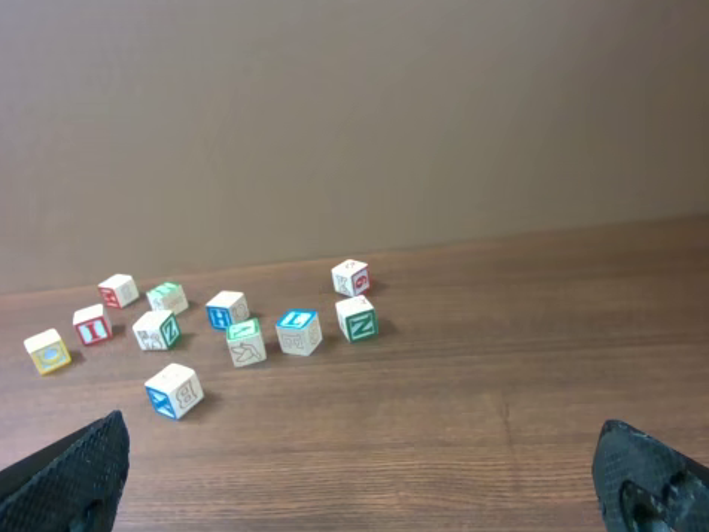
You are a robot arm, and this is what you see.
Quick one: depth of the spot at <326, 400>, in cm? Format: JSON
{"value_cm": 38.6}
distance from camera to the spot at <82, 409>, in cm? Format: JSON
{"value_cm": 42.7}
22 cm — is the spot at <517, 438> closer than that to the camera? Format: JSON
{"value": false}
Measure the straight-line distance from the spot at <380, 388> to the spot at <82, 409>. Report lengths in cm. Format: JSON
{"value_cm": 26.5}
